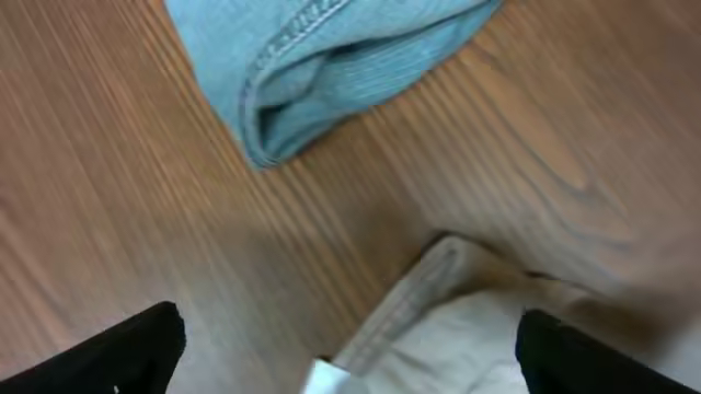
Is the tool tip left of the stitched waistband at [400, 301]? Answer in JSON.
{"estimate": true}
Depth of the stitched waistband at [400, 301] from the viewer? I need it in meters. Answer in JSON.
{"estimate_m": 0.189}
